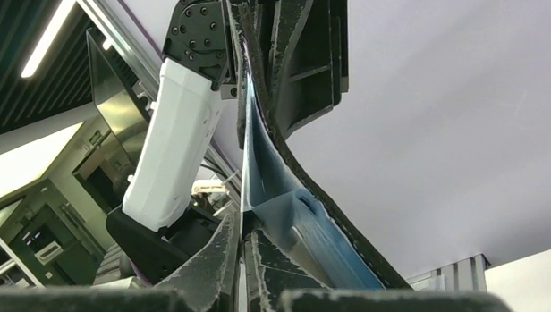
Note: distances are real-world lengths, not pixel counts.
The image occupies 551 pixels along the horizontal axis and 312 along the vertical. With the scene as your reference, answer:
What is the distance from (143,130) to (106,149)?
4.110m

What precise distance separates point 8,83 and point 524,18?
11.931ft

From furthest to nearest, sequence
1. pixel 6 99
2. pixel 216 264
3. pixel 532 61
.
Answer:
pixel 6 99
pixel 532 61
pixel 216 264

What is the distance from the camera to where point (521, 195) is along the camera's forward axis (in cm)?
59.7

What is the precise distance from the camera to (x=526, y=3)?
508 millimetres

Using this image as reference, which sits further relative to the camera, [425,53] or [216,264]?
[425,53]

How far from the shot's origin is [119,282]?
581mm

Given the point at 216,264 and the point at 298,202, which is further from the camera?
the point at 298,202

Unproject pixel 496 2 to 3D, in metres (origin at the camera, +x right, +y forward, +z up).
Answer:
(0.277, 0.517, 0.193)

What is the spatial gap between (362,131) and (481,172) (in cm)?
18.5

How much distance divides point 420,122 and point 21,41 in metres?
3.156

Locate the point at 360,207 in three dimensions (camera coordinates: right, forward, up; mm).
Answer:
(149, 702, -94)

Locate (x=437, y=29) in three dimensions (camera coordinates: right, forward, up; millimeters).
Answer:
(219, 552, 172)

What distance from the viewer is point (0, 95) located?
311.0 cm

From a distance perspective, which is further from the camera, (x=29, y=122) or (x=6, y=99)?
(x=29, y=122)

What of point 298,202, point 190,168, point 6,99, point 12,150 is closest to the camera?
point 298,202

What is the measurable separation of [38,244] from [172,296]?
493.1 centimetres

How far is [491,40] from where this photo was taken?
53.6cm

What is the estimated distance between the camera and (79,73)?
3859 millimetres

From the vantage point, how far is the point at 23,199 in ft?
13.363

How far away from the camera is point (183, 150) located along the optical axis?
36.5 cm

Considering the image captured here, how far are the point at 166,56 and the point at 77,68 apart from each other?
3993 mm

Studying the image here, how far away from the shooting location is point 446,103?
23.01 inches
